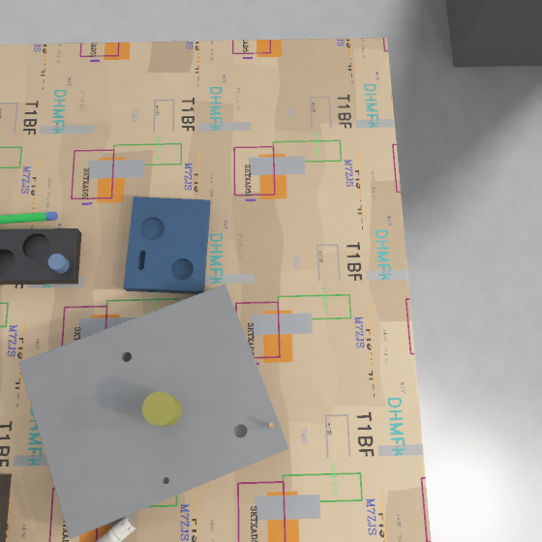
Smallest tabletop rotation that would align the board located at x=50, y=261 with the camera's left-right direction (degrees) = 1
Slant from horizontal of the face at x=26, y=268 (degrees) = 0
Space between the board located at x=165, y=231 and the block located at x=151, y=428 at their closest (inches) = 0.4
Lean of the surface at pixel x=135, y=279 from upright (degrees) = 90
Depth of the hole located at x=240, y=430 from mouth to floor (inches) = 0.3
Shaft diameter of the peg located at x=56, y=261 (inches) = 0.6
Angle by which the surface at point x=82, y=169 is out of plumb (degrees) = 90
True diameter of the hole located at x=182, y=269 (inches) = 0.9
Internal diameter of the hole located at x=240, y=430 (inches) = 0.5
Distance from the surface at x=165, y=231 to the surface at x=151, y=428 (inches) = 7.7
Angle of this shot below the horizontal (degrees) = 75
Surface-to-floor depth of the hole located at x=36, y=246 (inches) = 0.3
